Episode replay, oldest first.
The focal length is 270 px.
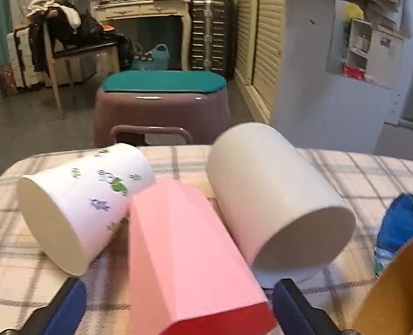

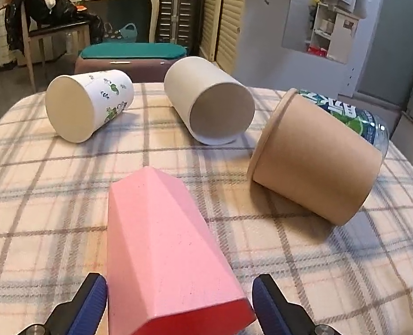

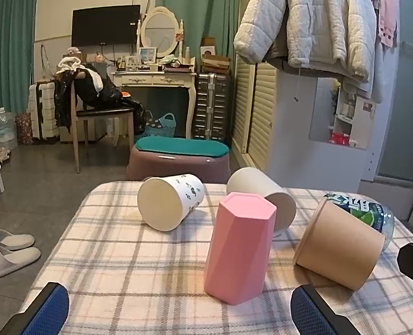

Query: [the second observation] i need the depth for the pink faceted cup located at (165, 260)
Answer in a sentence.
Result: I'd say 4 inches.
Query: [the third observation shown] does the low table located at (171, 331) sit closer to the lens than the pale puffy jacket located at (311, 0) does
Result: Yes
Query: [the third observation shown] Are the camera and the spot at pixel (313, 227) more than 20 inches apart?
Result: No
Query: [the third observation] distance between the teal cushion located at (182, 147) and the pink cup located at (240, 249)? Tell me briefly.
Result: Close to 27 inches.
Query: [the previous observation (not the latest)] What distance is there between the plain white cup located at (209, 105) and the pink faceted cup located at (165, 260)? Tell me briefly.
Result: Looks like 7 inches.
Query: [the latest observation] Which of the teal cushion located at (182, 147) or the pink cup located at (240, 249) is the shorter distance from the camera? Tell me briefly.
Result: Going with the pink cup.
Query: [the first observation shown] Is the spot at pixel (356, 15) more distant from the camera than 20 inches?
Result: Yes
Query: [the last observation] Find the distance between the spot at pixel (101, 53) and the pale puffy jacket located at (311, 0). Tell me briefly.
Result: Best guess: 90 inches.
